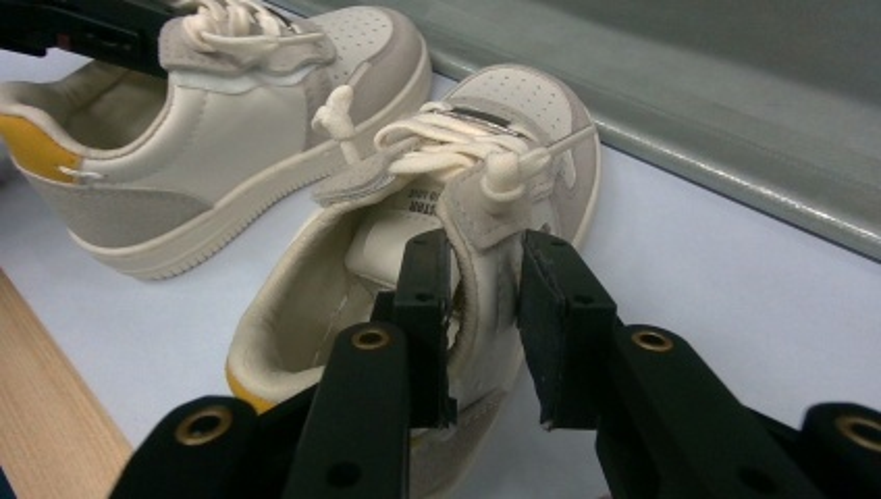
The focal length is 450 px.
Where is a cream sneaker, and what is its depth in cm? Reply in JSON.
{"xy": [156, 161], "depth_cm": 15.3}
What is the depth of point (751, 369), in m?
0.136
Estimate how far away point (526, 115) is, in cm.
15.3
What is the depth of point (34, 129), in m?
0.146
